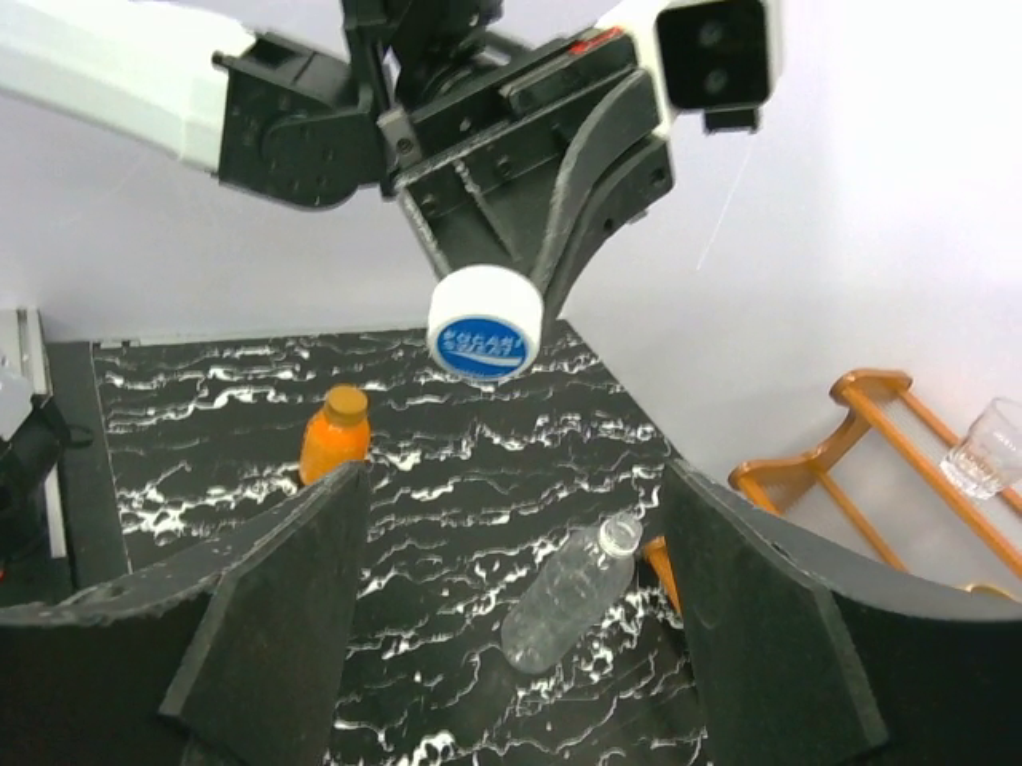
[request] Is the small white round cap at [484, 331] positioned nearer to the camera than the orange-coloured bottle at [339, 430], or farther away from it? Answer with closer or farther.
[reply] closer
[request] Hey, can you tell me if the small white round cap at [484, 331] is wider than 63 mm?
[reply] Nope.
